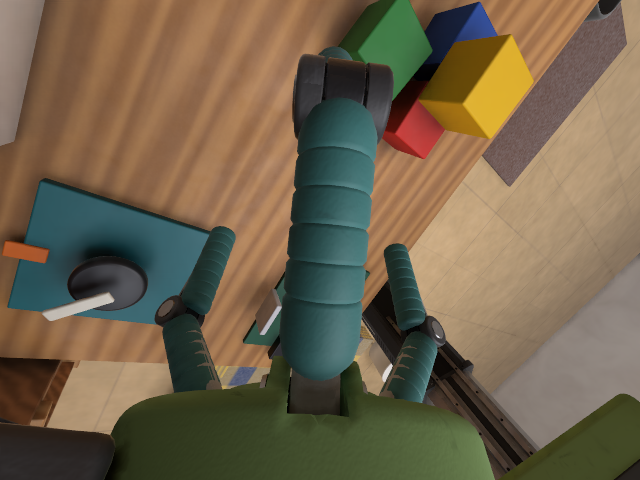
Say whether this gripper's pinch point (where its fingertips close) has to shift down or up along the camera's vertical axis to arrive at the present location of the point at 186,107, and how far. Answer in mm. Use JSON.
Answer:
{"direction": "up", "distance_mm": 99}

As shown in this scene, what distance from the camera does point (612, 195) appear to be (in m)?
2.391

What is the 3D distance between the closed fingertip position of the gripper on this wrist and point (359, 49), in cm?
15.9

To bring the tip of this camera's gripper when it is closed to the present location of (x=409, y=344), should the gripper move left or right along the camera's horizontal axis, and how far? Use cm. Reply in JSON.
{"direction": "right", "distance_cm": 4.0}

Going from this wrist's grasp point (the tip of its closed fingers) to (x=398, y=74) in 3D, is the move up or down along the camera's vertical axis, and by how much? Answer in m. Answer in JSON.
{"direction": "up", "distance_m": 0.128}

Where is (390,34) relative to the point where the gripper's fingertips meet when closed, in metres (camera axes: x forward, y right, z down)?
(0.080, 0.059, -0.149)

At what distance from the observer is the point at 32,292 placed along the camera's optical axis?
246 mm

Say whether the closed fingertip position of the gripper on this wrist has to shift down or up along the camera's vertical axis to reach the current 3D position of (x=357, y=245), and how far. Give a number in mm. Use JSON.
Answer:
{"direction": "down", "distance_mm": 20}

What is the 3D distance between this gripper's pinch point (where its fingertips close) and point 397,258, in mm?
54

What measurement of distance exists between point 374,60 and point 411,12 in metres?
0.044

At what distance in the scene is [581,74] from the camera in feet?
4.813

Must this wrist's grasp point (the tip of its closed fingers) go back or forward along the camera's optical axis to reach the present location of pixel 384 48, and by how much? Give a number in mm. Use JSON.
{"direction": "forward", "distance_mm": 83}

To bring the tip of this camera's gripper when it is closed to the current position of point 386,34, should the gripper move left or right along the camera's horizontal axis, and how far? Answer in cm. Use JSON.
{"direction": "right", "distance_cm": 5.6}

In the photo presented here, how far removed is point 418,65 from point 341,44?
0.074 m

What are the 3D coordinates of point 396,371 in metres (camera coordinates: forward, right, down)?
(0.097, 0.029, 0.050)

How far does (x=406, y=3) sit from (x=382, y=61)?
0.041 metres

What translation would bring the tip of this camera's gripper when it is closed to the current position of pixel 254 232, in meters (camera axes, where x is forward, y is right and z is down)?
(0.184, -0.078, 0.010)

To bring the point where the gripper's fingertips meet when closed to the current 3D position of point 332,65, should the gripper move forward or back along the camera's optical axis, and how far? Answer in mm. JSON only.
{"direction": "back", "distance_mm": 89}

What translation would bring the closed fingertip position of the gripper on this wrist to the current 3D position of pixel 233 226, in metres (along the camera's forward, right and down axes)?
(0.170, -0.099, 0.003)

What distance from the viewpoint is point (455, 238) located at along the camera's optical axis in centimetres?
181.8
